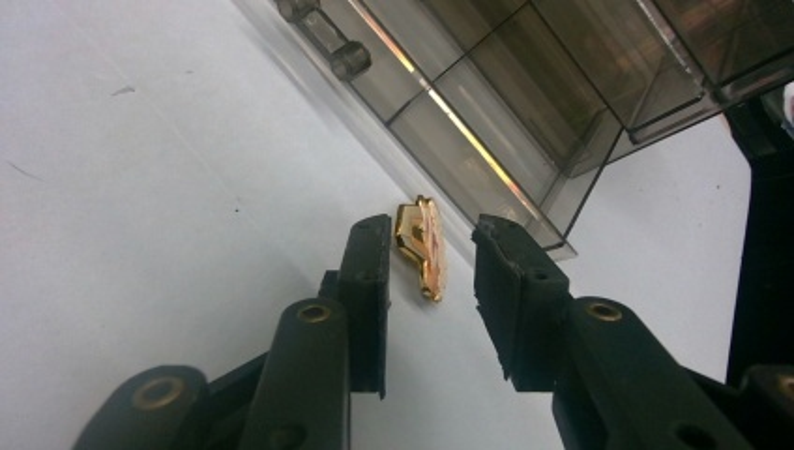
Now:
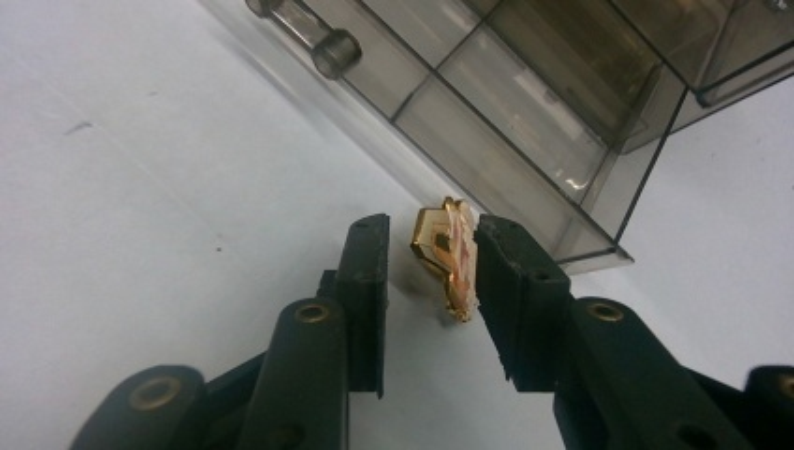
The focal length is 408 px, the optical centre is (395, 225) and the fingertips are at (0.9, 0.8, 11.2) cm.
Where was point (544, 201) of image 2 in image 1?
[509, 201]
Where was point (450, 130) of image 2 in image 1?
[437, 136]
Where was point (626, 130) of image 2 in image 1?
[574, 158]
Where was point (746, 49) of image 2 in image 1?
[665, 102]
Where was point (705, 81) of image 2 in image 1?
[635, 123]
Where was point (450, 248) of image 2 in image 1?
[423, 239]
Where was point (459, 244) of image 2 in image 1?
[430, 236]
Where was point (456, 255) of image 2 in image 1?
[428, 245]
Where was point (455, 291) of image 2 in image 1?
[429, 276]
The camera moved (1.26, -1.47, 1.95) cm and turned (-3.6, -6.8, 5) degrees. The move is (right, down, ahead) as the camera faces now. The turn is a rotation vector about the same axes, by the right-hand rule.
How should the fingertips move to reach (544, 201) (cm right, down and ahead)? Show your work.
Same point in image 1: (509, 201)
Lens distortion: small
Without the rotation = (509, 201) rotated by (3.6, 6.8, -5) degrees = (560, 161)
Disparity in y = 161 - 201 = -40 px
Pixels from centre = 161 - 225 = -64 px
Depth = (focal length * move down - pixels from centre * move ahead) / disparity = (408 * (-1.47) - (-64) * 1.95) / (-40) = (-599.76 - (-124.8)) / (-40) = -474.96 / (-40) = 11.9 cm
Right of the camera = (x - centre x) * depth / focal length = (544 - 395) * 11.9 / 408 = 4.3 cm
Down from the camera = (y - centre y) * depth / focal length = (201 - 225) * 11.9 / 408 = -0.7 cm
From the fingertips = (right, down, depth) - fingertips = (4.3, -0.7, 11.9) - (0.9, 0.8, 11.2) = (3.4, -1.5, 0.7) cm
Between the fingers? maybe
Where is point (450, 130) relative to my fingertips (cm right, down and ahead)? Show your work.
Same point in image 1: (437, 136)
Lens distortion: small
Without the rotation = (437, 136) rotated by (3.6, 6.8, -5) degrees = (478, 101)
Disparity in y = 101 - 130 = -29 px
Pixels from centre = 101 - 225 = -124 px
Depth = (focal length * move down - pixels from centre * move ahead) / disparity = (408 * (-1.47) - (-124) * 1.95) / (-29) = (-599.76 - (-241.8)) / (-29) = -357.96 / (-29) = 12.3 cm
Right of the camera = (x - centre x) * depth / focal length = (450 - 395) * 12.3 / 408 = 1.7 cm
Down from the camera = (y - centre y) * depth / focal length = (130 - 225) * 12.3 / 408 = -2.9 cm
From the fingertips = (right, down, depth) - fingertips = (1.7, -2.9, 12.3) - (0.9, 0.8, 11.2) = (0.8, -3.7, 1.1) cm
Between the fingers? no
